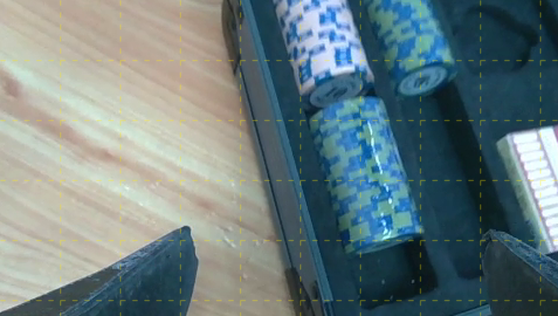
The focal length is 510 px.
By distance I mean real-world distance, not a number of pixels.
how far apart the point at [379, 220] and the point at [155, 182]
0.12m

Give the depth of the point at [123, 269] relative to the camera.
0.11m

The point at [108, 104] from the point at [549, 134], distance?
0.24m

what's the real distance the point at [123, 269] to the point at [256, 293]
0.15m

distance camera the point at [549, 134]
0.26m

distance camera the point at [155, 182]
0.27m

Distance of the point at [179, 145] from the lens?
0.28m

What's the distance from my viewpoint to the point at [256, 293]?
0.26m

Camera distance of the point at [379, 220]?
0.22m

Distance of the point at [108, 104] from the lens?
0.28m

